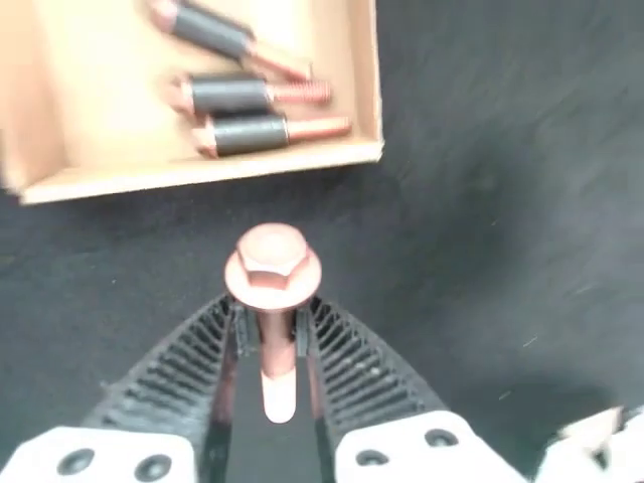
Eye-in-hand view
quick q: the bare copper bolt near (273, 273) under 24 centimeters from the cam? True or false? true
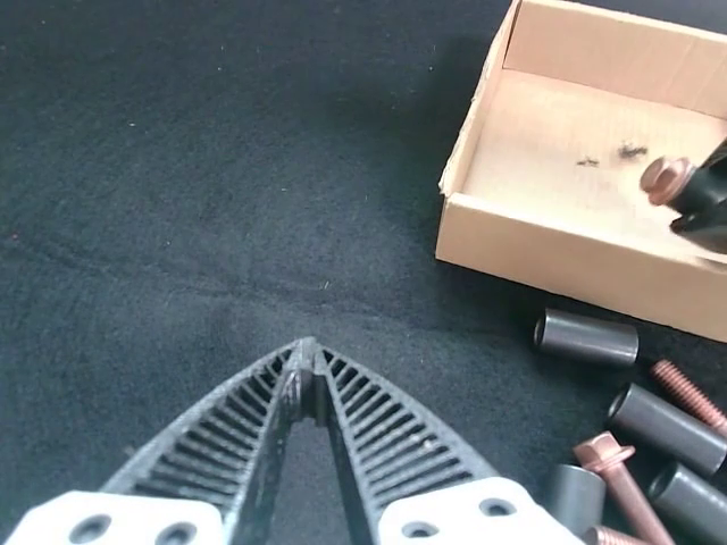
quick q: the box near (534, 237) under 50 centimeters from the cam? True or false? true
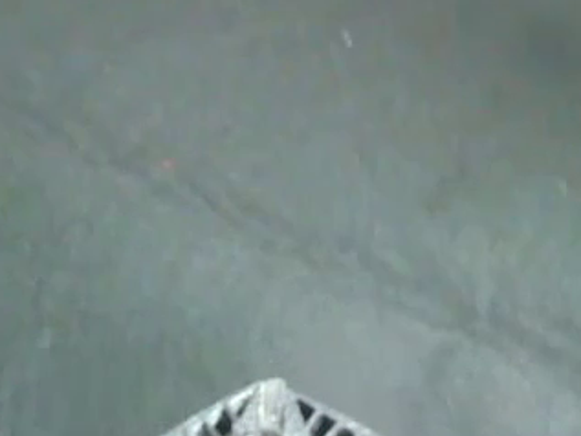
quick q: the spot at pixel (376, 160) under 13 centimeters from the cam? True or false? false
